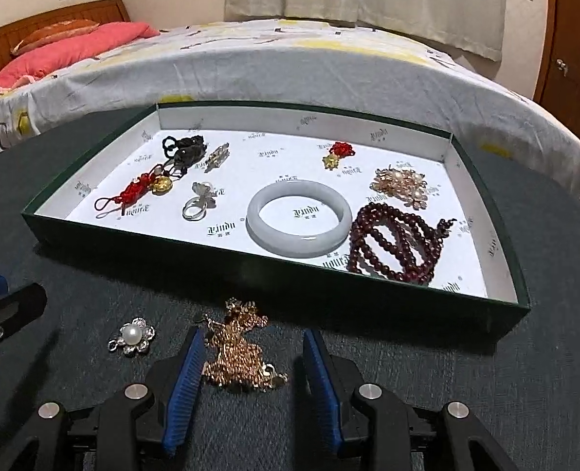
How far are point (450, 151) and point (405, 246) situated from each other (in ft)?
0.519

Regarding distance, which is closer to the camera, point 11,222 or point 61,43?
point 11,222

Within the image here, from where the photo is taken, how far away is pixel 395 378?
0.126 m

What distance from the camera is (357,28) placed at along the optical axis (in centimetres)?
138.6

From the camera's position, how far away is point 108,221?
198 millimetres

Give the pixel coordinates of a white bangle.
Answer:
[299,217]

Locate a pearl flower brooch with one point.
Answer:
(132,336)

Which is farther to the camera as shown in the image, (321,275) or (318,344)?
(321,275)

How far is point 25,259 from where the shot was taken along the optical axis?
0.555 ft

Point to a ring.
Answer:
(199, 202)

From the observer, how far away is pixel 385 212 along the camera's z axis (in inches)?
7.91

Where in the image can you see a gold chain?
[240, 355]

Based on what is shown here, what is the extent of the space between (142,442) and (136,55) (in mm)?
791

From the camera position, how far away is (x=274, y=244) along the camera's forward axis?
7.08 inches

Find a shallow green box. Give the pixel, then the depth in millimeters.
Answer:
(376, 280), 123 millimeters

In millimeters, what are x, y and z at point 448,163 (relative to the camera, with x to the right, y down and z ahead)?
(162, -75, 269)

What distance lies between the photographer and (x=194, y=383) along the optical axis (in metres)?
0.093

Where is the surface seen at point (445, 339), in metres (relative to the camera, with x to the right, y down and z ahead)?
(0.087, 0.054, 0.142)

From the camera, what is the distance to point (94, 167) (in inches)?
9.03

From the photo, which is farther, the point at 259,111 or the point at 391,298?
the point at 259,111

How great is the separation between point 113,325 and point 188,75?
48.9 cm

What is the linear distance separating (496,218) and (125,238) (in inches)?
9.16
